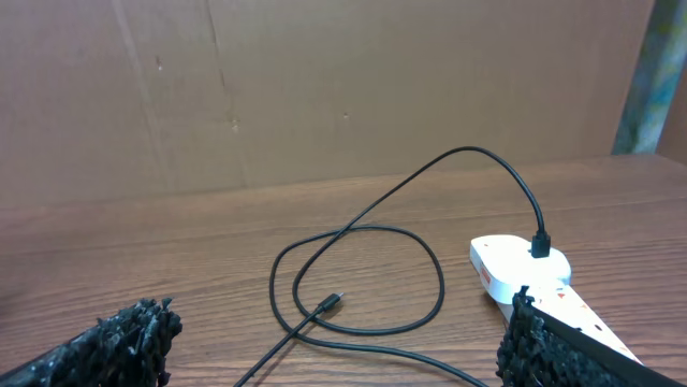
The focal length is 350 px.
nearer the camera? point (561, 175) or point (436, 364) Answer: point (436, 364)
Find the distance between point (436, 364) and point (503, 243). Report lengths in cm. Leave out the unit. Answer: 13.7
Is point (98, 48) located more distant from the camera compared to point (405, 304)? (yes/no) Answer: yes
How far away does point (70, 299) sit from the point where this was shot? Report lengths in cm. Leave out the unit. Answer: 40.1
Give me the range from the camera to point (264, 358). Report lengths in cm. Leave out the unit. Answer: 29.9
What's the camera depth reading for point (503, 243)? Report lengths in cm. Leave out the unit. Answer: 34.1
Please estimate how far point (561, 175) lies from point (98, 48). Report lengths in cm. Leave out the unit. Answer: 78.1
